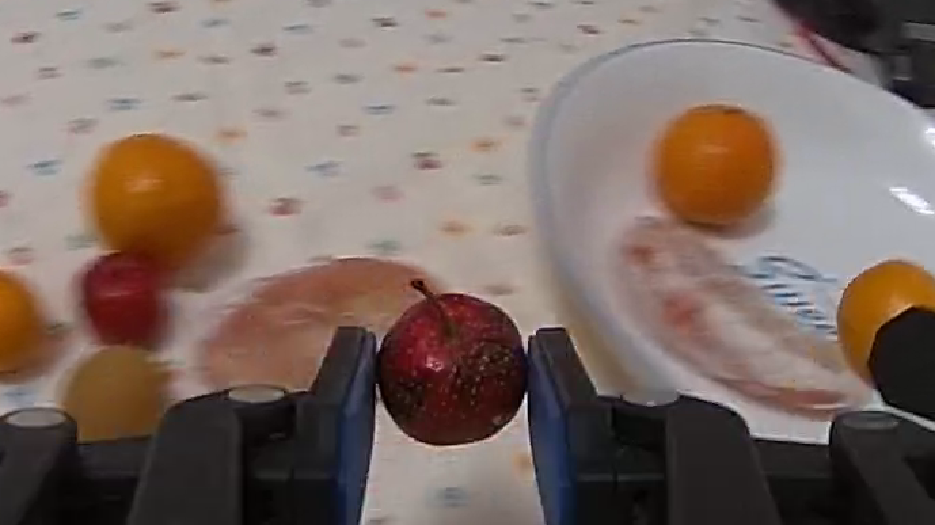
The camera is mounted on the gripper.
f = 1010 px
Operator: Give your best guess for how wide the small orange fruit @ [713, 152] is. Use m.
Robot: 0.041
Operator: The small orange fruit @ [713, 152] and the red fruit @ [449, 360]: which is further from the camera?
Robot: small orange fruit
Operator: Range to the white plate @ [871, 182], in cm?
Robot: 35.7
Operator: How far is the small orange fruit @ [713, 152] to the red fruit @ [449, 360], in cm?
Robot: 18.6
